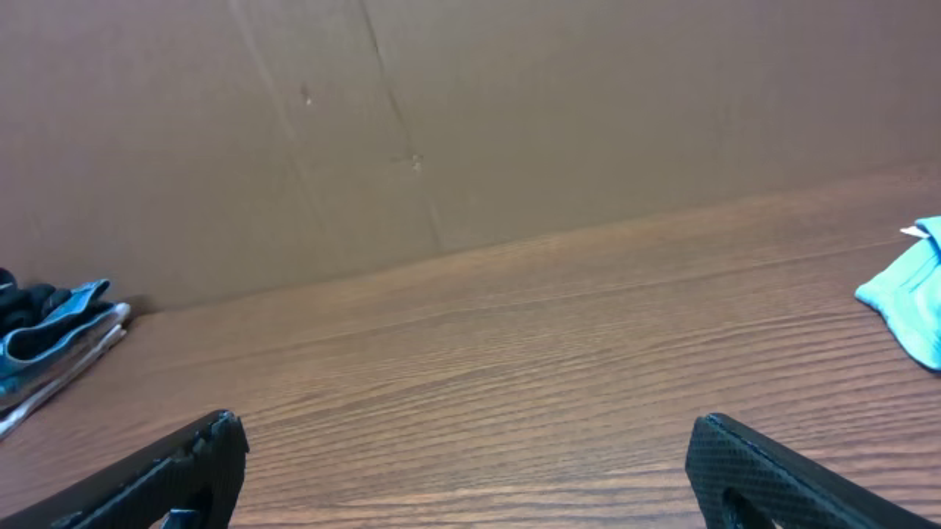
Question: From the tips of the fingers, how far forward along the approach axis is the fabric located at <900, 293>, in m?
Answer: 0.242 m

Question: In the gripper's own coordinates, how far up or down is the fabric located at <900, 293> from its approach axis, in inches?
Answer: Down: 3.8 in

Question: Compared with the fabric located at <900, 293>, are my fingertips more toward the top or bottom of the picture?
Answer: Bottom

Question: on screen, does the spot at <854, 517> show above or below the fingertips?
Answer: Below

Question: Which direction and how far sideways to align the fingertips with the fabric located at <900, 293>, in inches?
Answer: Right: 12.7 in

